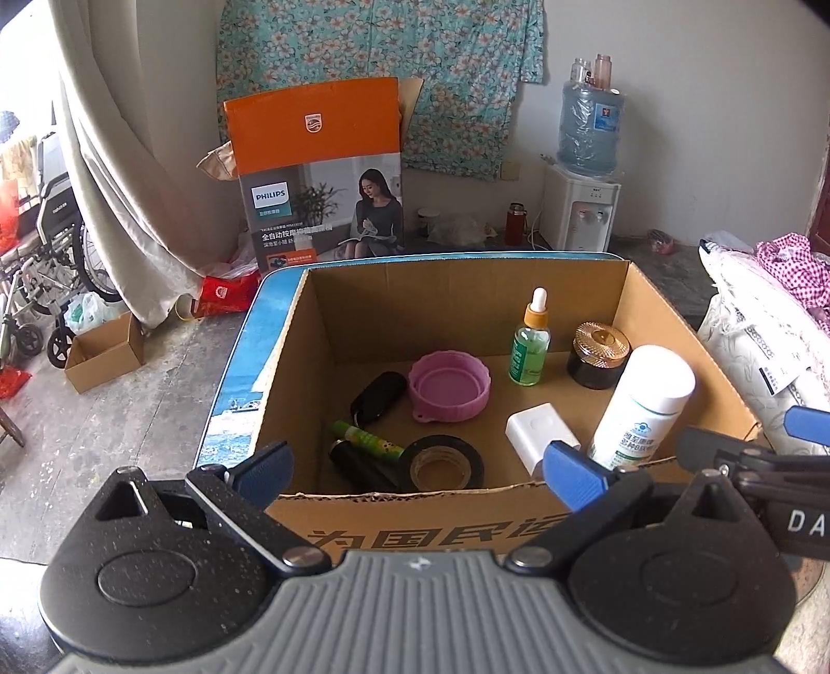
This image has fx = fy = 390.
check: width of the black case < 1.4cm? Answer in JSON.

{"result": false}

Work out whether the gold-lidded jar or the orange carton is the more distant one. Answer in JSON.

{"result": "orange carton"}

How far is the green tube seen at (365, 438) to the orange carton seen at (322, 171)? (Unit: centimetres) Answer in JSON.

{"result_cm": 85}

